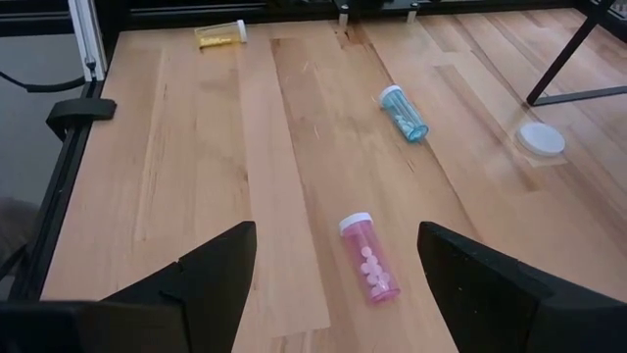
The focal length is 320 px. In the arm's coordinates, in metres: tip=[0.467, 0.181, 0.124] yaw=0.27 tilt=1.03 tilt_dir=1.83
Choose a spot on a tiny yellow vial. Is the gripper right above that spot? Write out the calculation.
Tiny yellow vial: pixel (220, 34)
Going straight down, the gripper lands at: (323, 329)
Error right in the image: about -0.129 m
Error up in the image: about 0.357 m
Image right, in the arm's axes = (cos(yaw), sin(yaw)) = (cos(0.27), sin(0.27)) = (0.964, 0.267)
Image up, in the arm's axes = (-sin(yaw), cos(yaw)) = (-0.267, 0.964)
Move = error right * image right + error up * image up = -0.129 * (0.964, 0.267) + 0.357 * (-0.267, 0.964) = (-0.220, 0.310) m
New position = tip + move = (0.467, 0.181) + (-0.220, 0.310) = (0.247, 0.491) m
Length of the move = sqrt((-0.220)^2 + 0.310^2) = 0.380 m
Lined up (within 0.02 m)? 0.380 >= 0.02, so no
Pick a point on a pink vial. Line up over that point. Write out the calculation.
Pink vial: pixel (369, 257)
Going straight down, the gripper lands at: (323, 329)
Error right in the image: about 0.036 m
Error up in the image: about 0.050 m
Image right, in the arm's axes = (cos(yaw), sin(yaw)) = (cos(0.27), sin(0.27)) = (0.964, 0.267)
Image up, in the arm's axes = (-sin(yaw), cos(yaw)) = (-0.267, 0.964)
Move = error right * image right + error up * image up = 0.036 * (0.964, 0.267) + 0.050 * (-0.267, 0.964) = (0.021, 0.058) m
New position = tip + move = (0.467, 0.181) + (0.021, 0.058) = (0.488, 0.239) m
Length of the move = sqrt(0.021^2 + 0.058^2) = 0.062 m
Lined up before the move (within 0.02 m)? 0.062 >= 0.02, so no
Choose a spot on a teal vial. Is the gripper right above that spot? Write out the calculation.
Teal vial: pixel (404, 113)
Going straight down, the gripper lands at: (323, 329)
Error right in the image: about 0.088 m
Error up in the image: about 0.206 m
Image right, in the arm's axes = (cos(yaw), sin(yaw)) = (cos(0.27), sin(0.27)) = (0.964, 0.267)
Image up, in the arm's axes = (-sin(yaw), cos(yaw)) = (-0.267, 0.964)
Move = error right * image right + error up * image up = 0.088 * (0.964, 0.267) + 0.206 * (-0.267, 0.964) = (0.030, 0.222) m
New position = tip + move = (0.467, 0.181) + (0.030, 0.222) = (0.497, 0.403) m
Length of the move = sqrt(0.030^2 + 0.222^2) = 0.224 m
Lined up (within 0.02 m)? 0.224 >= 0.02, so no
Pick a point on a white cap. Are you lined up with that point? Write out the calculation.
White cap: pixel (541, 138)
Going straight down, the gripper lands at: (323, 329)
Error right in the image: about 0.233 m
Error up in the image: about 0.185 m
Image right, in the arm's axes = (cos(yaw), sin(yaw)) = (cos(0.27), sin(0.27)) = (0.964, 0.267)
Image up, in the arm's axes = (-sin(yaw), cos(yaw)) = (-0.267, 0.964)
Move = error right * image right + error up * image up = 0.233 * (0.964, 0.267) + 0.185 * (-0.267, 0.964) = (0.175, 0.241) m
New position = tip + move = (0.467, 0.181) + (0.175, 0.241) = (0.642, 0.422) m
Length of the move = sqrt(0.175^2 + 0.241^2) = 0.298 m
Lined up (within 0.02 m)? 0.298 >= 0.02, so no
